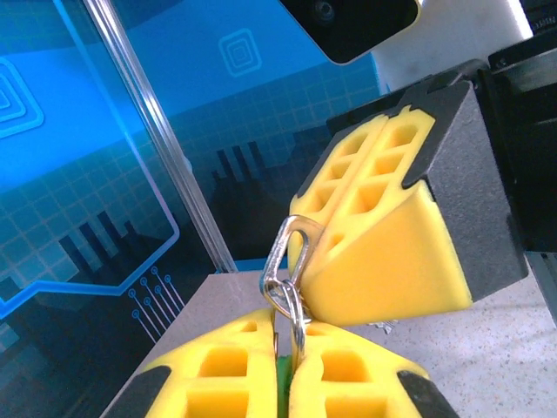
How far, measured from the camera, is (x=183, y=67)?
70.8 cm

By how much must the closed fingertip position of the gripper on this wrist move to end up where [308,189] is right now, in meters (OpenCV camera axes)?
(0.009, -0.041, 0.020)

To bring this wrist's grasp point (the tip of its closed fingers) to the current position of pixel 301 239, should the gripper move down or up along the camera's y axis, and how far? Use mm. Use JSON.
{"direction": "up", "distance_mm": 26}

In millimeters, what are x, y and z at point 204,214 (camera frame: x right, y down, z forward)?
(-188, 16, 866)

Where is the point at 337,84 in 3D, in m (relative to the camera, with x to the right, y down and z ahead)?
(0.108, -0.227, 0.620)

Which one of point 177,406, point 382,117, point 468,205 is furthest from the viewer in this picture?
point 382,117

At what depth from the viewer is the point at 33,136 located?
1.842 feet

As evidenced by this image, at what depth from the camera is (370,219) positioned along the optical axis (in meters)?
0.08

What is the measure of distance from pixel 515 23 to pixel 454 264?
82 mm

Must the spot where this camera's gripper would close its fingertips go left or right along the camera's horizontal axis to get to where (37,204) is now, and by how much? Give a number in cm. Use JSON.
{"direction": "left", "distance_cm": 39.9}

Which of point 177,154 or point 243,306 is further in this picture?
point 177,154

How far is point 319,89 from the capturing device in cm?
63.5

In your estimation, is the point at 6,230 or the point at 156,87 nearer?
the point at 6,230

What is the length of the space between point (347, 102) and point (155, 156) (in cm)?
45.2

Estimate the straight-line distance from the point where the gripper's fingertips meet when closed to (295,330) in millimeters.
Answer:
17

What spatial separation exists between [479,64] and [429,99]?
0.062 feet

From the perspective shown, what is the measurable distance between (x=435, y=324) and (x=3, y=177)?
706mm

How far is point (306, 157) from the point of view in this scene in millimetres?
714

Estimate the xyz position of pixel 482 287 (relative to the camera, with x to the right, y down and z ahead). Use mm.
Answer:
(51, 20, 84)

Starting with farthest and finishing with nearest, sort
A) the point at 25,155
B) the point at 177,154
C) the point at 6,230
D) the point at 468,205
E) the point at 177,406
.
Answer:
the point at 177,154 → the point at 25,155 → the point at 6,230 → the point at 468,205 → the point at 177,406

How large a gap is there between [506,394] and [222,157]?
65.3cm

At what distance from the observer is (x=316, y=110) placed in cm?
65.7

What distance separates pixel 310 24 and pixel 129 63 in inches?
28.31

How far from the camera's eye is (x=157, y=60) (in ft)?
2.36

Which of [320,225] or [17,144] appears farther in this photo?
[17,144]

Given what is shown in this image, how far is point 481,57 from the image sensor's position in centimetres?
11.4

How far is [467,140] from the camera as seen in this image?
84mm
